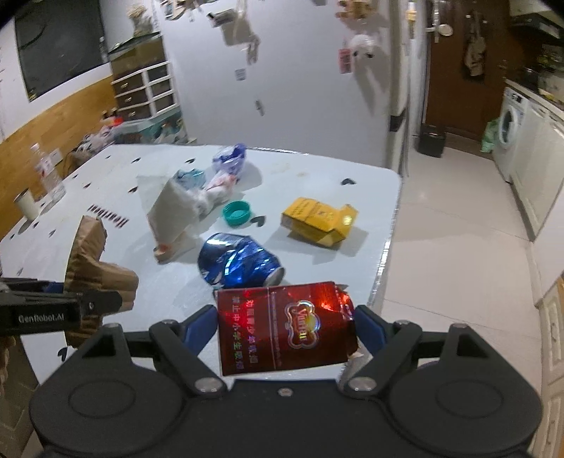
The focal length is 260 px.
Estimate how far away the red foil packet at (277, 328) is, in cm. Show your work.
Real size ≈ 6.5 cm
Edges: (218, 333), (353, 323)
Size in pixels = √((353 − 218)² + (333 − 323)²) = 135 px
Distance from the camera = focal length × real size / size in pixels = 260 × 6.5 / 135 = 12.5 cm
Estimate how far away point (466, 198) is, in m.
1.609
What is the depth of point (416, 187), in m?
1.735
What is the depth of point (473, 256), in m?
1.235
